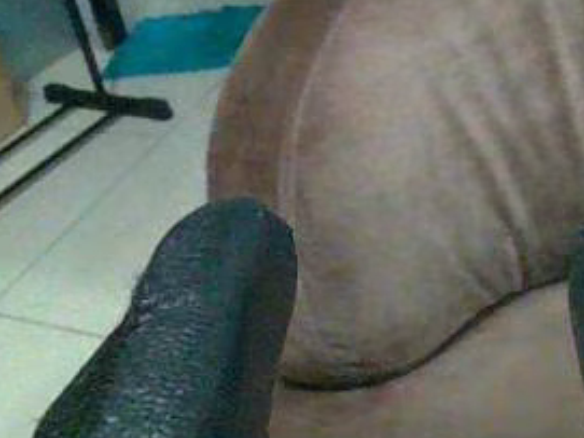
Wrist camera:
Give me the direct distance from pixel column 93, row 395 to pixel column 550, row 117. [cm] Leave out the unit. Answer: 62.9
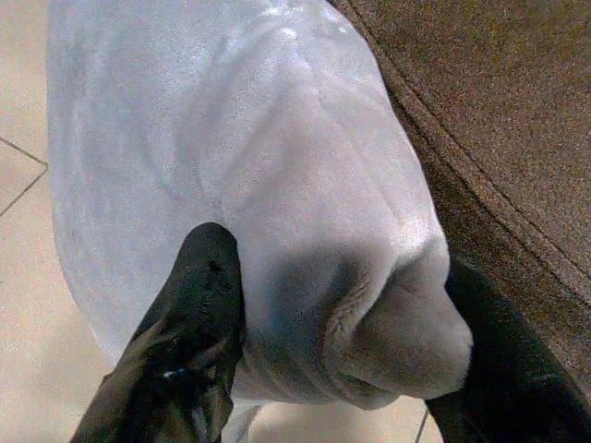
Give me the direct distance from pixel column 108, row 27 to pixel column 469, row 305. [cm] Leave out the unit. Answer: 14.0
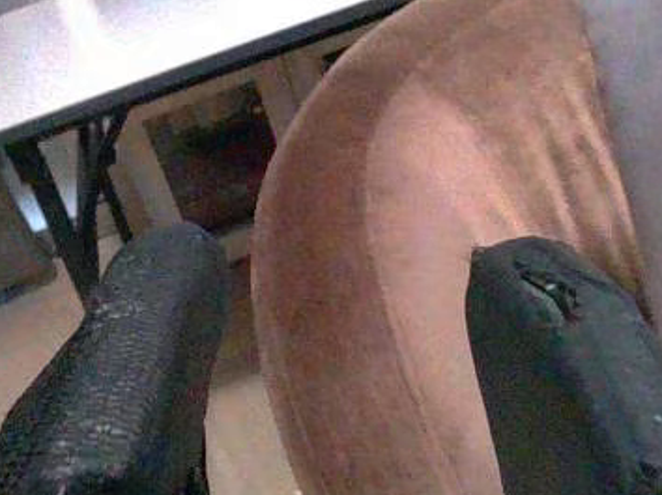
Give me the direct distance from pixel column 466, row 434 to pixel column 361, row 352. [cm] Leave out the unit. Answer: 7.7
